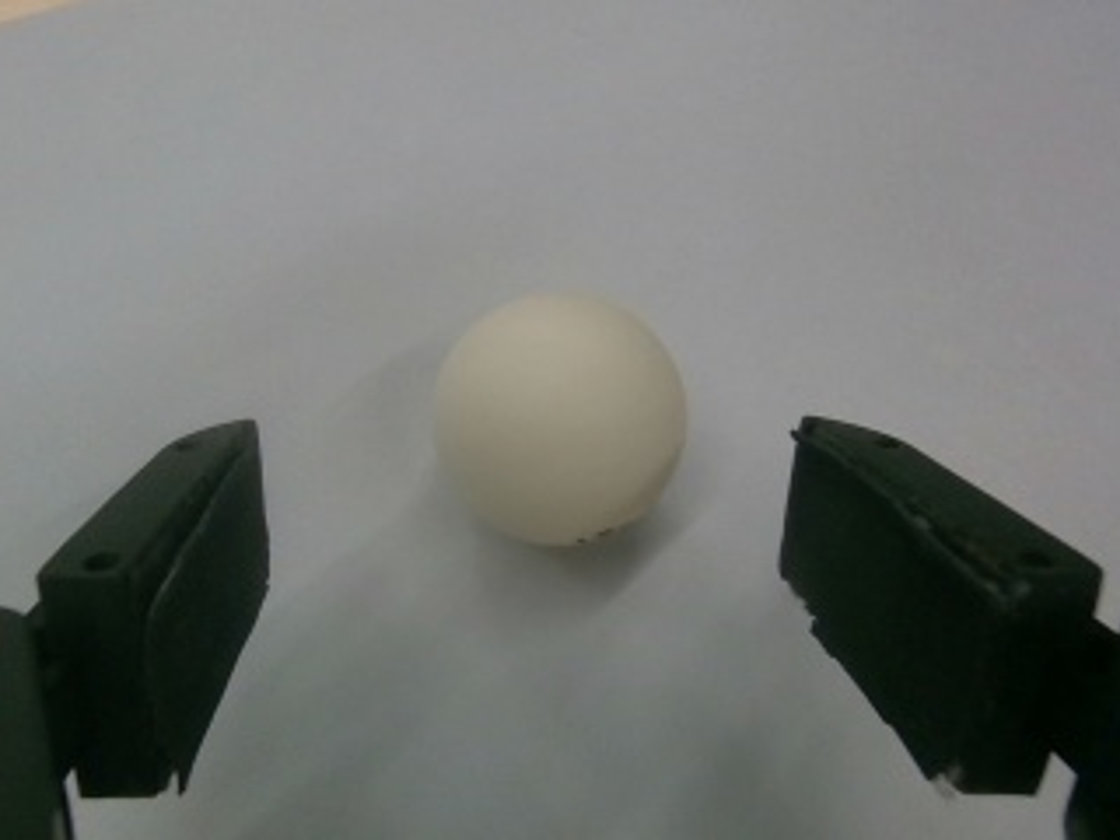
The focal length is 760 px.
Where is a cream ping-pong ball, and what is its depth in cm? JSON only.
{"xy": [561, 411], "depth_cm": 10.7}
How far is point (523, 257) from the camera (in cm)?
17.1
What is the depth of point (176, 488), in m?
0.079
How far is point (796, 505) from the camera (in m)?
0.093
